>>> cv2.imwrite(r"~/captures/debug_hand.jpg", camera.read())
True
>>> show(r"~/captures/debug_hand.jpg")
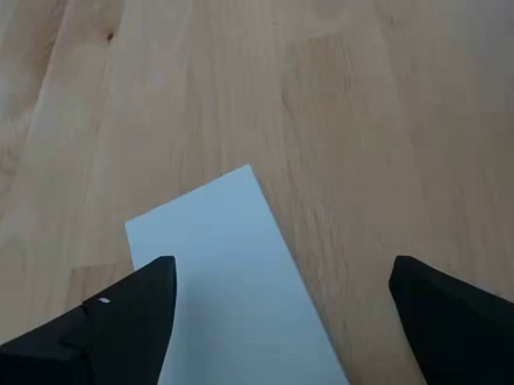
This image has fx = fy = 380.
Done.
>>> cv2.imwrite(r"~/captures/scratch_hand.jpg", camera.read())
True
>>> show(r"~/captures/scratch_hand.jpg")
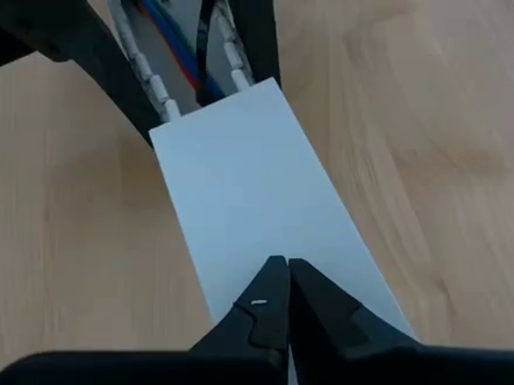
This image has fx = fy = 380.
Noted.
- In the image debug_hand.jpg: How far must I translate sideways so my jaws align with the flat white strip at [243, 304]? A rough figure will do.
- 1 cm left.
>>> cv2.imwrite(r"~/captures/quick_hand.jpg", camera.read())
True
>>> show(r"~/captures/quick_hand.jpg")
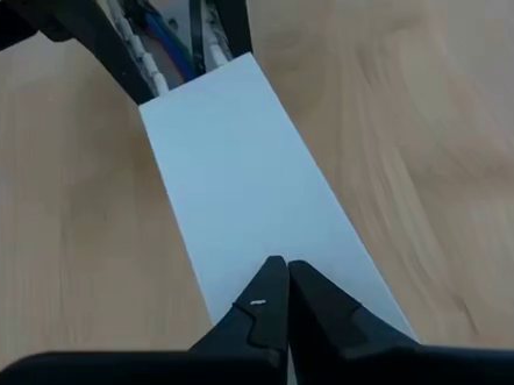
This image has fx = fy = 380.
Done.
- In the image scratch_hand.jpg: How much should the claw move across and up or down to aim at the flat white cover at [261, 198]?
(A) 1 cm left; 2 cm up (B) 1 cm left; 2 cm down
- (A) 1 cm left; 2 cm up
